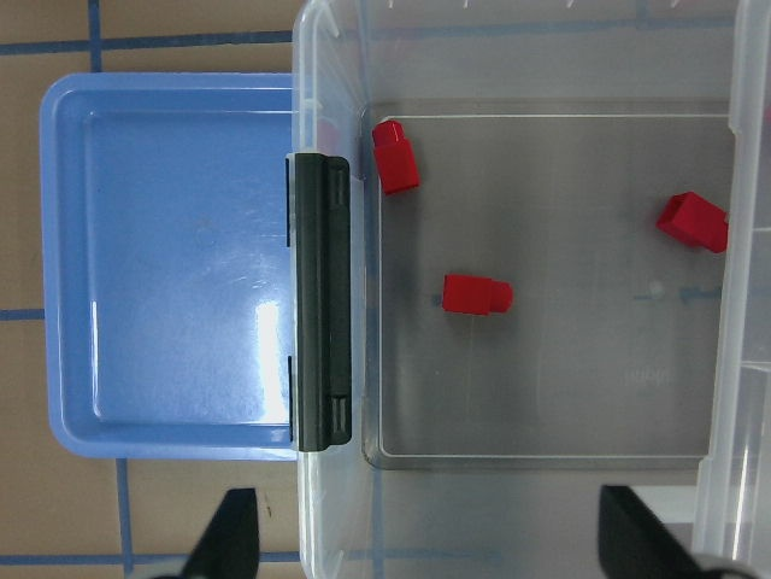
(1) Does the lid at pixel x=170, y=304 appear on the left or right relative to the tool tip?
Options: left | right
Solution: left
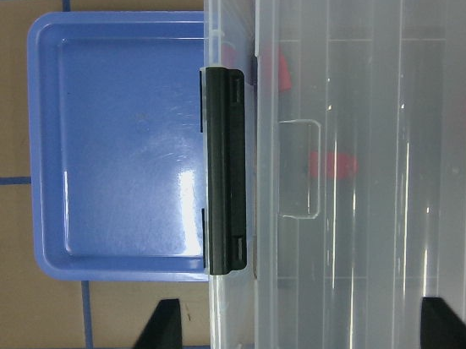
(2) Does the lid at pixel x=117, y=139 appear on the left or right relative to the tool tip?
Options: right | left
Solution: left
